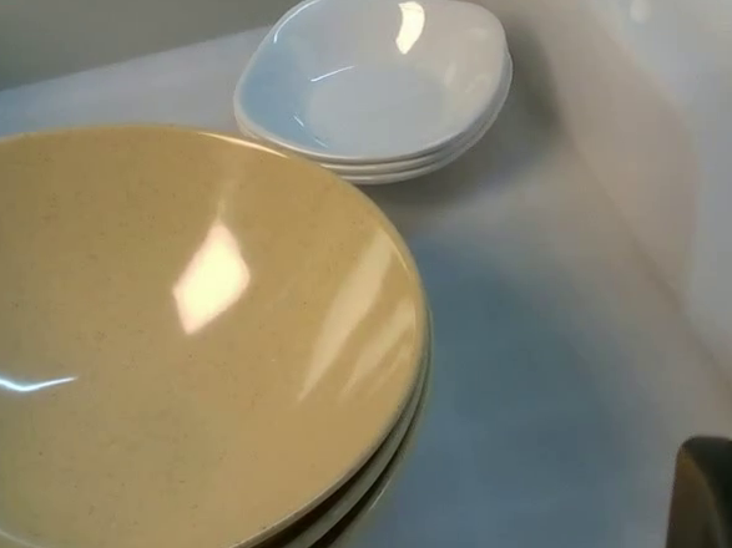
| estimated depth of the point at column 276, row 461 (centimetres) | 39.1 |
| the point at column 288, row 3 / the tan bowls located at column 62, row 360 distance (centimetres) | 30.5 |
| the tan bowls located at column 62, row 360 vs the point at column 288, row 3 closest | tan bowls located at column 62, row 360 |
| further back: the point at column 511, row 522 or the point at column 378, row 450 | point at column 511, row 522 |
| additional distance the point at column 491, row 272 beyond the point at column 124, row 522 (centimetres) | 11.1 |
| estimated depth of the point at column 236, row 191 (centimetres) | 44.1 |
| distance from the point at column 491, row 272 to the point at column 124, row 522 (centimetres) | 20.0 |
